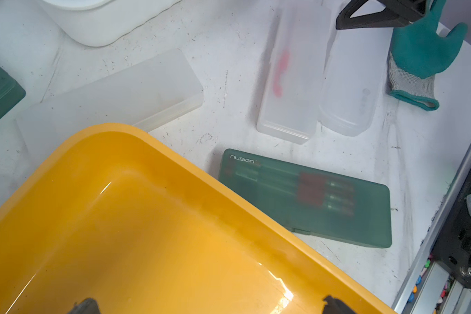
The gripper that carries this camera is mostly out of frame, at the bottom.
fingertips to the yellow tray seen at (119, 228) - 180 millimeters
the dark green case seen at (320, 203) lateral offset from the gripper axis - Right: 117 millimeters
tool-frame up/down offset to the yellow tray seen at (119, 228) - Down: 63 millimeters
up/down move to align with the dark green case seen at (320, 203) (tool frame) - Down: 50 millimeters
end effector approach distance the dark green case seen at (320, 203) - 158 millimeters
